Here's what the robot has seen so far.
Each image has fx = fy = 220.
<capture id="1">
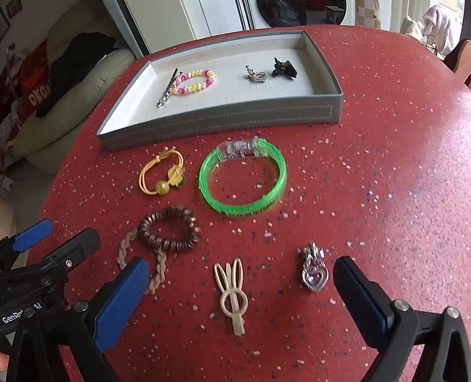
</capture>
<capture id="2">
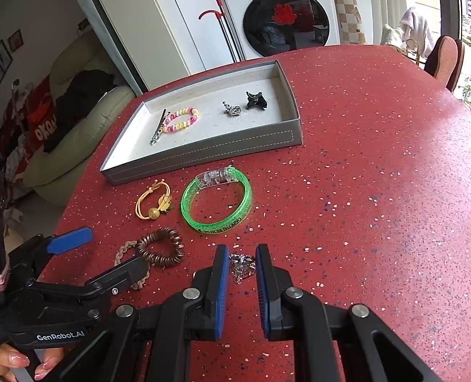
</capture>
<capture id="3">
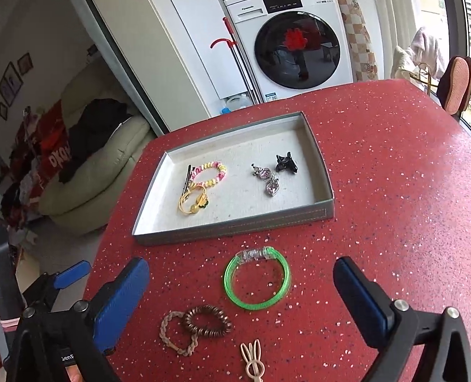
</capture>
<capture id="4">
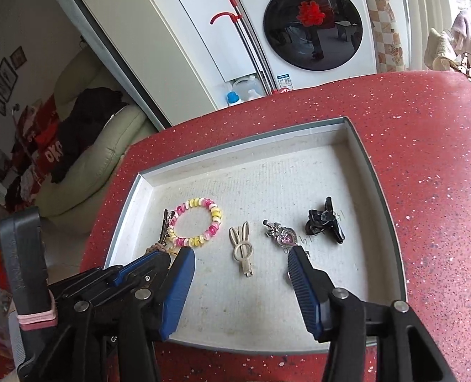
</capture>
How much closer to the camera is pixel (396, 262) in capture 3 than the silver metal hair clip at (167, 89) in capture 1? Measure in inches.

4.3

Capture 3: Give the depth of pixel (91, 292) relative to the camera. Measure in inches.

12.2

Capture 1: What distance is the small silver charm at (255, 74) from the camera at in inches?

10.4

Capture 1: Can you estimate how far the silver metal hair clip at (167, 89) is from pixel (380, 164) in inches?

11.4

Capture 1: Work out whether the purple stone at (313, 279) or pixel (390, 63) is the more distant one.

pixel (390, 63)

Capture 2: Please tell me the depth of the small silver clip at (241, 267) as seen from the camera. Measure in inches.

4.8

